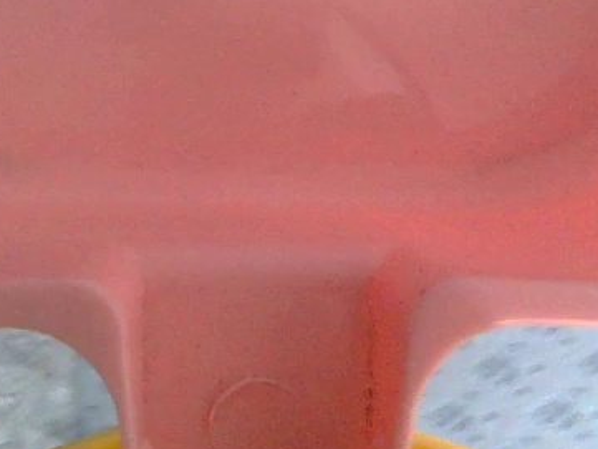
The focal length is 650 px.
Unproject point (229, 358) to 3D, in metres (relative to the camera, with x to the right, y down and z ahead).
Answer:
(-0.006, 0.012, 0.058)

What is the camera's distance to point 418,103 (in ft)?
0.284

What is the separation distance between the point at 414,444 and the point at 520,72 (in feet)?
0.163

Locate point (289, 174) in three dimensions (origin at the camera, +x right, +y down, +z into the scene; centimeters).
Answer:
(-0.1, -0.6, 8.4)

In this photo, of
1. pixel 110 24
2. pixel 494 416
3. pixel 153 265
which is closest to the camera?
pixel 153 265

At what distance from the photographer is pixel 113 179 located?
0.267 ft

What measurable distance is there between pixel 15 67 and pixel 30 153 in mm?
11

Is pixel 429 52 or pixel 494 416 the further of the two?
pixel 494 416

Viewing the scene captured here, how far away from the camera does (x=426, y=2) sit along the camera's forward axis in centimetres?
8.4

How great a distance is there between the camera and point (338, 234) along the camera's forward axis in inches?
2.58

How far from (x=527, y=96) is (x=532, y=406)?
2.777 feet

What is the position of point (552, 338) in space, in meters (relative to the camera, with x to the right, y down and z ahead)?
(0.326, 0.147, 0.869)

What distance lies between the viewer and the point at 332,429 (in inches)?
2.37

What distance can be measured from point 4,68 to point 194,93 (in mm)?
25

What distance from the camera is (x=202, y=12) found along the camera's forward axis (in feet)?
0.268

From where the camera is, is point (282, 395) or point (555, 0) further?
point (555, 0)

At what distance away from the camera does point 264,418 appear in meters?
0.059

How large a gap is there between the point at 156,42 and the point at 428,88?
0.118ft

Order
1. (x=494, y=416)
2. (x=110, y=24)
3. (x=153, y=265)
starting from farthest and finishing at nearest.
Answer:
(x=494, y=416)
(x=110, y=24)
(x=153, y=265)

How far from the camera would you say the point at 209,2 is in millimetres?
81

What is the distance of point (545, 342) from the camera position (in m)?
0.869

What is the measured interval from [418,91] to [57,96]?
0.047 metres

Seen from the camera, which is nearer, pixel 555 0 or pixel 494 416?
pixel 555 0
